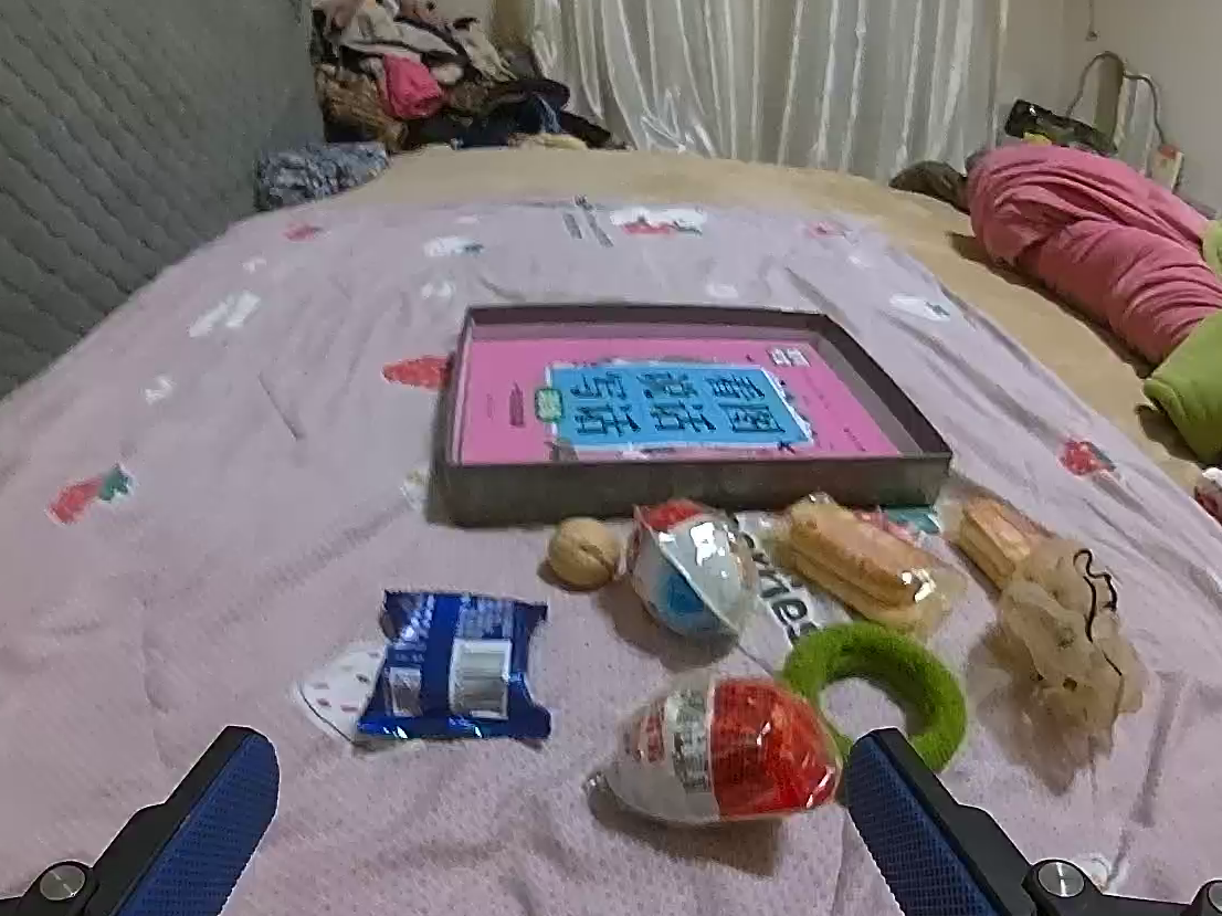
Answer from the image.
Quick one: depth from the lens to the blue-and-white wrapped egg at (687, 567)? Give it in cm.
The blue-and-white wrapped egg at (687, 567) has a depth from the camera of 27.5 centimetres.
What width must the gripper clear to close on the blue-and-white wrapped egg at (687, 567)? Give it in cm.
The true width of the blue-and-white wrapped egg at (687, 567) is 5.8 centimetres.
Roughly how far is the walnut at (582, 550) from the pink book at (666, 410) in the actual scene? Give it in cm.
In the real scene, the walnut at (582, 550) and the pink book at (666, 410) are separated by 17.2 centimetres, point to point.
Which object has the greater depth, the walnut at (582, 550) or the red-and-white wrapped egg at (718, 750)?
Comparing the walnut at (582, 550) with the red-and-white wrapped egg at (718, 750), the object at greater depth is the walnut.
